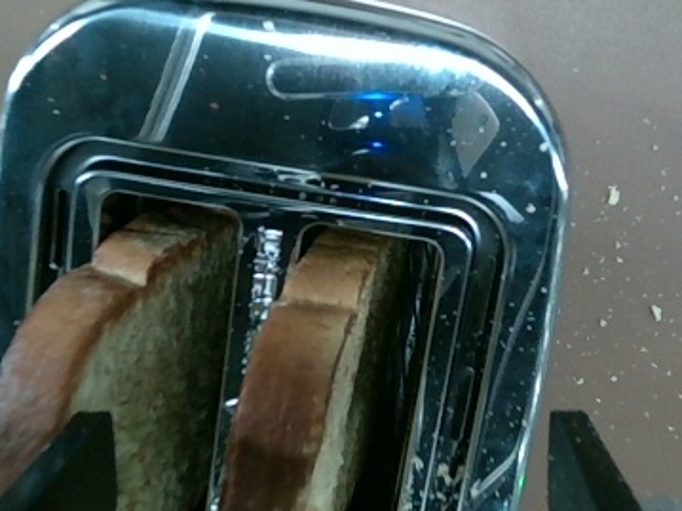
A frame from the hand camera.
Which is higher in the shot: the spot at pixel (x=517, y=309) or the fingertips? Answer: the spot at pixel (x=517, y=309)
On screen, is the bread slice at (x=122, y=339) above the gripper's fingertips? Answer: yes
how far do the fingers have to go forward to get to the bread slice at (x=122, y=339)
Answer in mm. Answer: 7 mm
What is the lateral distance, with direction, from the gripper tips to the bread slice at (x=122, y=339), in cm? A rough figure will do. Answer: 5 cm left
